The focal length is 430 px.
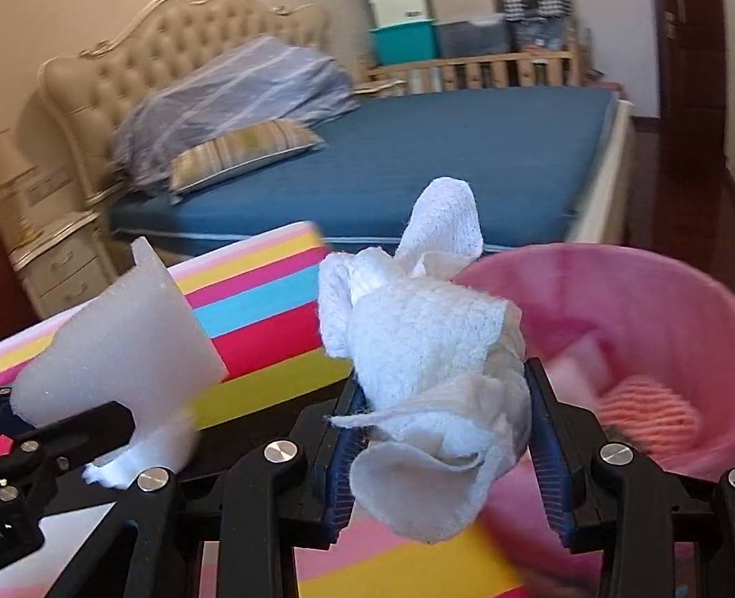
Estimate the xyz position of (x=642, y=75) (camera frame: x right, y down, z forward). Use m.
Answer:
(2.310, -1.929, 2.824)

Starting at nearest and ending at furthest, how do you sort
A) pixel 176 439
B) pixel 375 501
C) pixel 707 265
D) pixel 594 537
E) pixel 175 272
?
pixel 594 537, pixel 375 501, pixel 176 439, pixel 175 272, pixel 707 265

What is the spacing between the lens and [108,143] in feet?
5.721

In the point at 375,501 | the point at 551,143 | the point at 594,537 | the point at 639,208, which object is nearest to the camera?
the point at 594,537

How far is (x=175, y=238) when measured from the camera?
143.1cm

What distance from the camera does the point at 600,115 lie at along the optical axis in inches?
51.33

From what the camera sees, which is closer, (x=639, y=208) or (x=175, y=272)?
(x=175, y=272)

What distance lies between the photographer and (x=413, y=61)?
10.283ft

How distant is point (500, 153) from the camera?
1041mm

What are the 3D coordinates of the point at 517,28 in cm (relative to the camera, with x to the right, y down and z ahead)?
(102.3, -196.8, 257.6)

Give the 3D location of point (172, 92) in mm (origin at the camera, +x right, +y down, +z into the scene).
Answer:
(-892, -860, 1609)

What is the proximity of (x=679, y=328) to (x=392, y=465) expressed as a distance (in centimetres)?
30.0

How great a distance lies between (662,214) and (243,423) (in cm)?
221.5

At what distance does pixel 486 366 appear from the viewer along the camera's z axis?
0.323 ft

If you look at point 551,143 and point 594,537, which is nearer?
point 594,537

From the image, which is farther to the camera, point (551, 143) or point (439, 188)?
point (551, 143)

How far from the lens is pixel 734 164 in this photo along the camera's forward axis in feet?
5.566

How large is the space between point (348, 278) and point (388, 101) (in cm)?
230.0

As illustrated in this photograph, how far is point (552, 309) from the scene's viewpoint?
0.351 meters

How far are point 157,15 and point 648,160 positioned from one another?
3.189m

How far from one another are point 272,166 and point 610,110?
1341 mm

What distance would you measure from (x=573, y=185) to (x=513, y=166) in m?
0.163

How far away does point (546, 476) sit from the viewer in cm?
8.1
